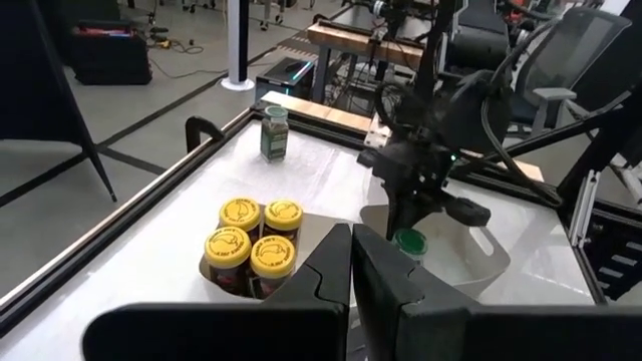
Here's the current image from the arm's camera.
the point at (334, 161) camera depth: 719 mm
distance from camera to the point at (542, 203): 715 mm
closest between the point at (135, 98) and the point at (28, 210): the point at (28, 210)
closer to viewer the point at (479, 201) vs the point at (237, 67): the point at (479, 201)
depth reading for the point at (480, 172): 750 mm
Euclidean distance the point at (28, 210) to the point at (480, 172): 1923 mm
